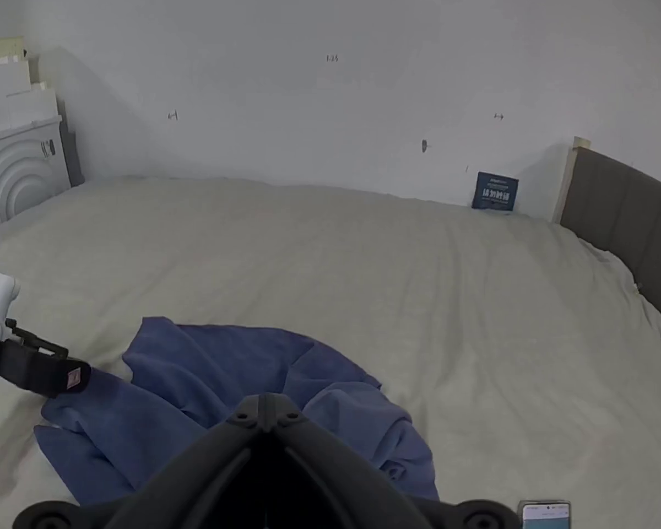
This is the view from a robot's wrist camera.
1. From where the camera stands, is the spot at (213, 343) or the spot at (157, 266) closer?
spot at (213, 343)
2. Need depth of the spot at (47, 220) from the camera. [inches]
27.3
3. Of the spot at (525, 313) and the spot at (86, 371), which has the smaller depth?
spot at (86, 371)
